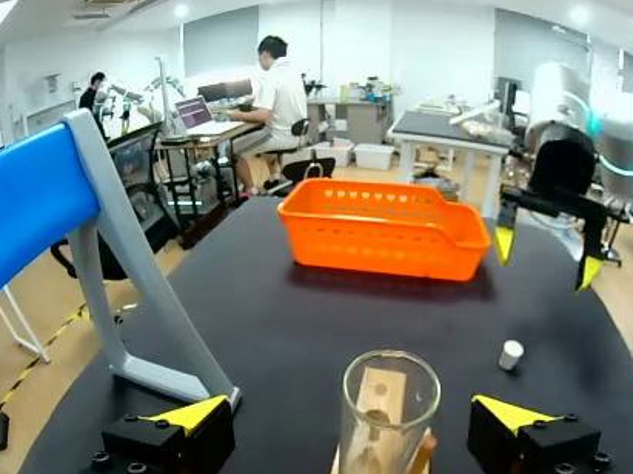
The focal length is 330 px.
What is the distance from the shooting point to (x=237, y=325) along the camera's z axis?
1.225ft

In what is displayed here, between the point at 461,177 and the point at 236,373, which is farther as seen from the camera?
the point at 461,177

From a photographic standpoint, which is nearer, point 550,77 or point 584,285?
point 584,285

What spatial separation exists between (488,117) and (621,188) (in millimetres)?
1814

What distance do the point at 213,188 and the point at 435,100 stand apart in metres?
3.688

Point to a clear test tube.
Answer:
(387, 433)

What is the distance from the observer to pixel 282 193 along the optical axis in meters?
1.970

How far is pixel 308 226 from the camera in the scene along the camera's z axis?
17.28 inches

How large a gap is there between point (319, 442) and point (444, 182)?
7.410 feet

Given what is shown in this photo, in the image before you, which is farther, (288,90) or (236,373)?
(288,90)

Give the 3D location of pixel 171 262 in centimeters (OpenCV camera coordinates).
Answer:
(-97.2, 14.5, 204.0)

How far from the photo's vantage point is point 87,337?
1412 mm

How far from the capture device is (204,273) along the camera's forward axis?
1.571ft

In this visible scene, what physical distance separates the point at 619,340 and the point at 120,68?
19.595 ft

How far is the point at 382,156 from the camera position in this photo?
3470mm

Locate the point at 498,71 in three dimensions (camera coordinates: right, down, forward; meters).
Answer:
(2.699, -2.703, 4.060)

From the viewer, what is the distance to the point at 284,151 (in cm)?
250.4

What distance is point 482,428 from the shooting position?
3.31 inches
